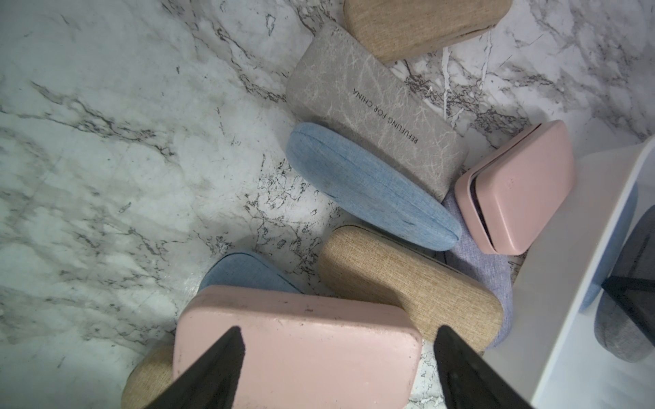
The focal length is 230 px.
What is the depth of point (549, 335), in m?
0.20
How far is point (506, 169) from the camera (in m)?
0.18
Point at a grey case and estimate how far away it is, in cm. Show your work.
Pixel: (346, 94)
Endpoints: (300, 60), (463, 162)
Apparent span = √((463 − 300)² + (162 − 60)²) = 192 px
Actual span ≈ 15.7 cm
Distance from the camera = focal length × actual span ÷ apparent span = 230 × 15.7 ÷ 192 = 18.8 cm
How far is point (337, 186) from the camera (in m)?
0.17
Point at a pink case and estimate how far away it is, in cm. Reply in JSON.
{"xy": [512, 191], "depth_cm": 17.7}
